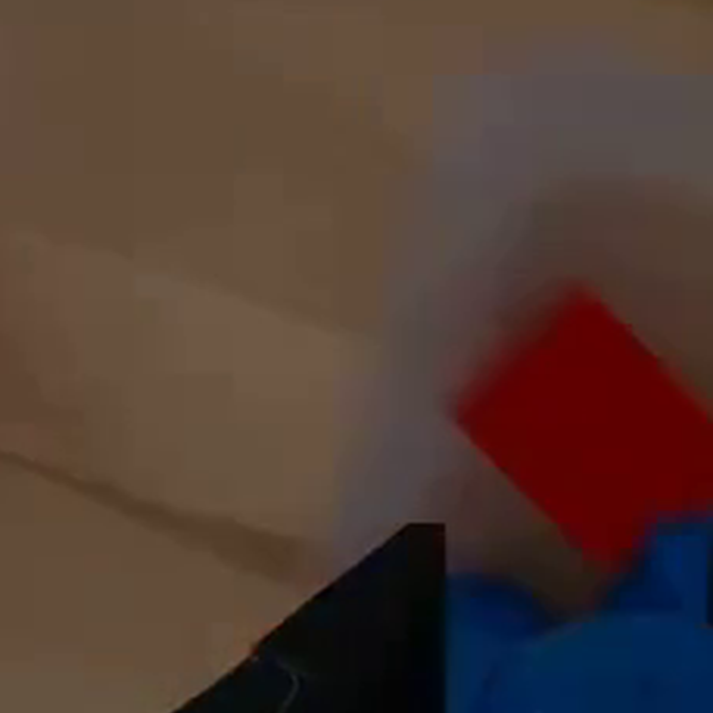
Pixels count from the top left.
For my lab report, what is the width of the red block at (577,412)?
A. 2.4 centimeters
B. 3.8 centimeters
B. 3.8 centimeters
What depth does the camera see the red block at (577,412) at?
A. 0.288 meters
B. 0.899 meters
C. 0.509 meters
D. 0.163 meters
D. 0.163 meters
